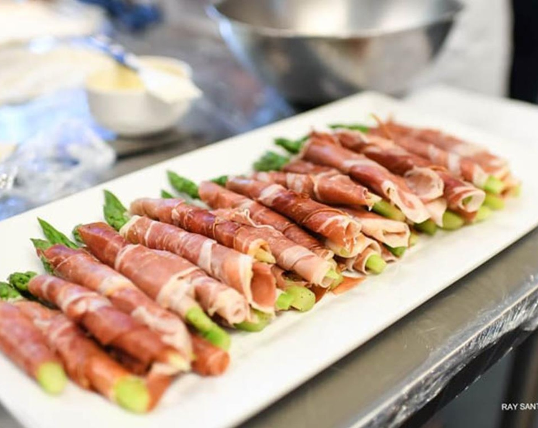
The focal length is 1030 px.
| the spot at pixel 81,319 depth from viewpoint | 0.678 m |
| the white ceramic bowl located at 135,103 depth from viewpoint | 1.026 m |
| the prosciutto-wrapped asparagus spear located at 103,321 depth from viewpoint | 0.666 m |
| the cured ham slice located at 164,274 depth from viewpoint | 0.703 m |
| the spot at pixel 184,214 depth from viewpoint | 0.790 m |
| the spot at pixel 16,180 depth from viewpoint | 0.953 m |
